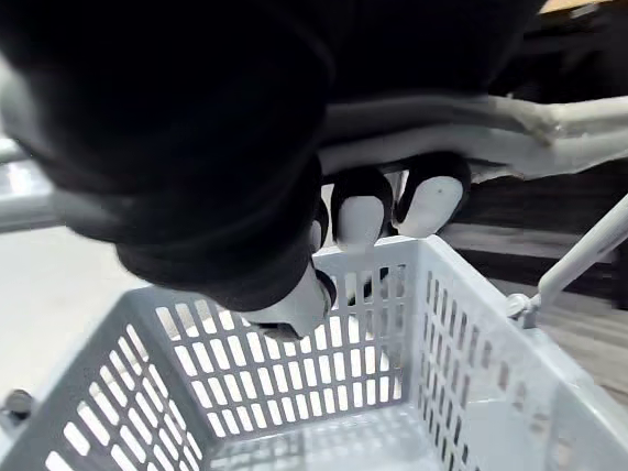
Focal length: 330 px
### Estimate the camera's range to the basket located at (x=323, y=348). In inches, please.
13.4

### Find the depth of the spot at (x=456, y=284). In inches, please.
9.2

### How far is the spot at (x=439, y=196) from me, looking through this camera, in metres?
0.106

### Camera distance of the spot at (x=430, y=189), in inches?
4.1

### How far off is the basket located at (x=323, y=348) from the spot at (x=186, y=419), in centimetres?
15.1

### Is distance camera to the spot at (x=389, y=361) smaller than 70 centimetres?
yes

